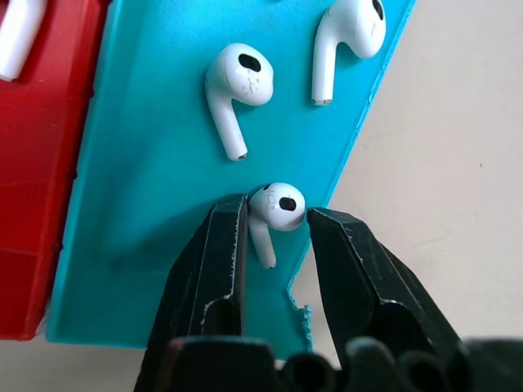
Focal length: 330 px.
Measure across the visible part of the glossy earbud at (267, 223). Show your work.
Real span ≈ 2.2 cm
Opposite edges: (253, 246), (292, 185)
Span in the image = √((292 − 253)² + (246 − 185)²) = 72 px
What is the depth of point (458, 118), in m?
0.115
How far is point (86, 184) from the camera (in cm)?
6.5
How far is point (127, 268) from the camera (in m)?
0.098
